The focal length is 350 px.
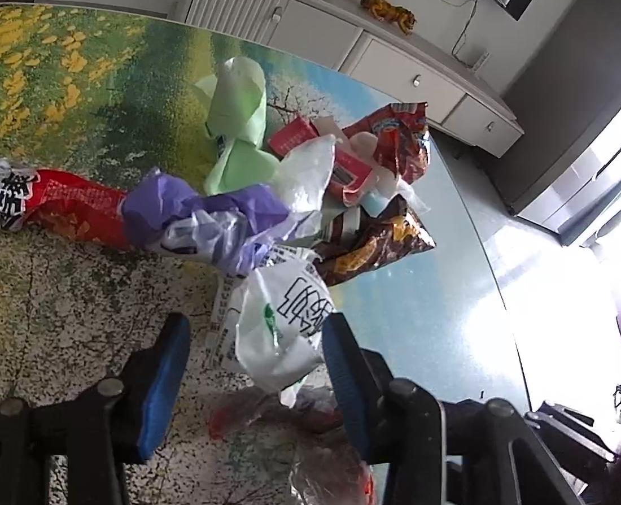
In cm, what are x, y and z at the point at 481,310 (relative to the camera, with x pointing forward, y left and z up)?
(27.3, -15.0, -5.1)

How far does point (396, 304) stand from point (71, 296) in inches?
7.46

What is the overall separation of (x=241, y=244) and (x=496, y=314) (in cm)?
25.9

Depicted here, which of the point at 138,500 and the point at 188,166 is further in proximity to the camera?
the point at 188,166

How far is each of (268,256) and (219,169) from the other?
0.07 m

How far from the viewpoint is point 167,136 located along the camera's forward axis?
0.672ft

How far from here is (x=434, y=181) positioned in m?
0.35

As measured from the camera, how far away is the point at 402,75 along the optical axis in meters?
1.22

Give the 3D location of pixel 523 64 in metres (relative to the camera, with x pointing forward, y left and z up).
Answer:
(1.554, -1.327, 1.062)

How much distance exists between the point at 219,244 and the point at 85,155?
12.2cm

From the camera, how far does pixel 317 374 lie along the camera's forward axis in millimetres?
171

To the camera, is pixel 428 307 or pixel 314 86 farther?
pixel 314 86

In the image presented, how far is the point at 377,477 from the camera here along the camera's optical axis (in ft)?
0.50

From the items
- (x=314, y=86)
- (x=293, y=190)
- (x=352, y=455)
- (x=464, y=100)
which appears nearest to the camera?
(x=352, y=455)

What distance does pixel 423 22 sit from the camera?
51.08 inches

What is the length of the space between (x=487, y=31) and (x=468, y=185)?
0.83m

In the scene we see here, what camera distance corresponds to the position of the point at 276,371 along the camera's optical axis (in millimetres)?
98

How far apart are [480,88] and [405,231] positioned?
1.58m

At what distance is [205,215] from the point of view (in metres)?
0.12

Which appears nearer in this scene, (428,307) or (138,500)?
(138,500)

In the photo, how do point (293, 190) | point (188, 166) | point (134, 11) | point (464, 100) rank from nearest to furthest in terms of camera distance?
point (293, 190) → point (188, 166) → point (134, 11) → point (464, 100)

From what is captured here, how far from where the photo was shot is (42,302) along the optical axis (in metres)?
0.12

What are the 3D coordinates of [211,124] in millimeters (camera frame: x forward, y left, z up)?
(179, 54, 72)
